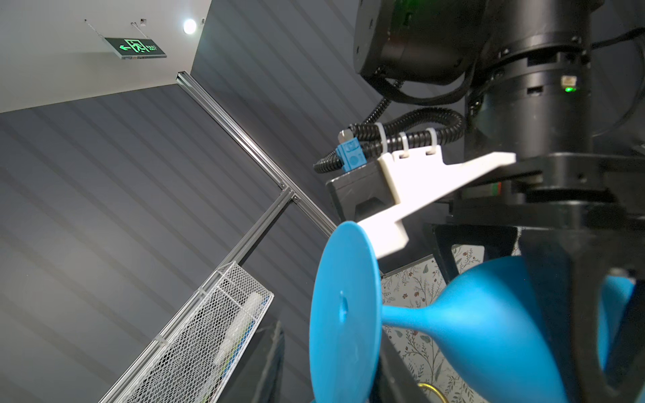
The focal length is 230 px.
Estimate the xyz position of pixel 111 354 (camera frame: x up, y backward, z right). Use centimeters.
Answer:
(-23.3, -36.8, -34.6)

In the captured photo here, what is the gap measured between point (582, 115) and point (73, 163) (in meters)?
0.713

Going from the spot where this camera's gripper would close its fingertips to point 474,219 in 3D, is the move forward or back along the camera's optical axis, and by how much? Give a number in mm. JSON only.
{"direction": "forward", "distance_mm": 29}

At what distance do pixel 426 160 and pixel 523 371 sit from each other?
0.333 ft

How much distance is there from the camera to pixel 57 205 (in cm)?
40.8

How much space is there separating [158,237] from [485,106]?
588 mm

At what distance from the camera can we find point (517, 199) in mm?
101

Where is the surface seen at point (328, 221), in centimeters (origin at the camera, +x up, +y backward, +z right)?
(-7.0, -84.8, 2.0)

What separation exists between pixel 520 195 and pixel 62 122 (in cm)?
75.2

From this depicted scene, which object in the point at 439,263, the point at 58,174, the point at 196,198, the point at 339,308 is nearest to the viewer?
the point at 339,308

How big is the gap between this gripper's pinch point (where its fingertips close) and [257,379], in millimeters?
36

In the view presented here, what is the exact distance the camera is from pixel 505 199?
4.17 inches

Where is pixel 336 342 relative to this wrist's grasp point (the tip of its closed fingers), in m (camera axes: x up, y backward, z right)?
(-0.005, -0.002, 0.006)

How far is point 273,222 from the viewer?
0.717 m

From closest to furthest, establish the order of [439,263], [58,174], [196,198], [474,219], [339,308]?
[339,308]
[474,219]
[439,263]
[58,174]
[196,198]

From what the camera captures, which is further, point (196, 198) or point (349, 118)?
point (349, 118)

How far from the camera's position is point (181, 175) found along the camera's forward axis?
588 mm

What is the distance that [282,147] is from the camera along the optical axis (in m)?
0.760

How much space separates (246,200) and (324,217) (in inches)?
11.45

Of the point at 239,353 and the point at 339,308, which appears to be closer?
the point at 339,308

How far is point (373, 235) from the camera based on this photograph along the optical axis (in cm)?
11.1

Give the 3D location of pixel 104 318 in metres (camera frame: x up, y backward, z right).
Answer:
(-0.185, -0.381, -0.370)

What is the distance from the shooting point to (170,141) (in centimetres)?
61.4

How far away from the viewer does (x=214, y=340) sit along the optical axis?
39.0 centimetres

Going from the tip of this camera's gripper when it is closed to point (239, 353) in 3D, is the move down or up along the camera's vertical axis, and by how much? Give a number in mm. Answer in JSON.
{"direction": "down", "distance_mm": 187}

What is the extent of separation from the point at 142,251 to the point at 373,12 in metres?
0.553

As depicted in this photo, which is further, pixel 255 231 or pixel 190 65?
pixel 190 65
